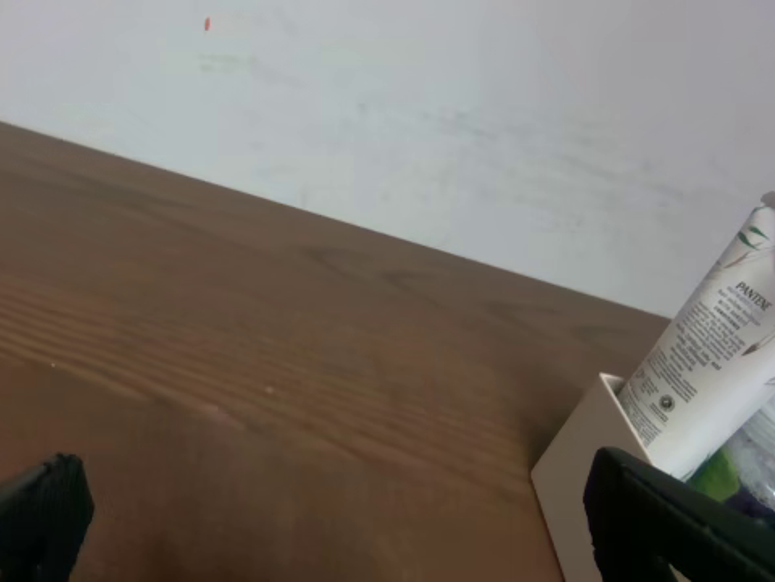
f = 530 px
the white tube left-right relation to gripper	Right.
